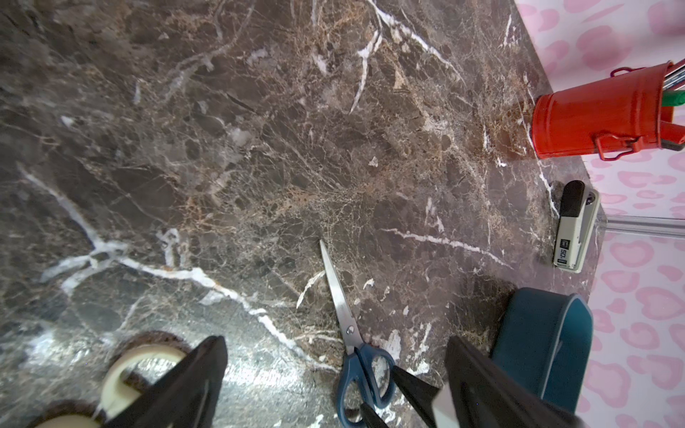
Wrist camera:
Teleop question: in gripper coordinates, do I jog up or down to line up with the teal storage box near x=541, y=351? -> down
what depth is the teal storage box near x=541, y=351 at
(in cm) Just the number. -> 29.3
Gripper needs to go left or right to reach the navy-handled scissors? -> right
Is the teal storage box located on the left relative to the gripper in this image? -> no
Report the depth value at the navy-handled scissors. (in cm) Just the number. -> 21.0
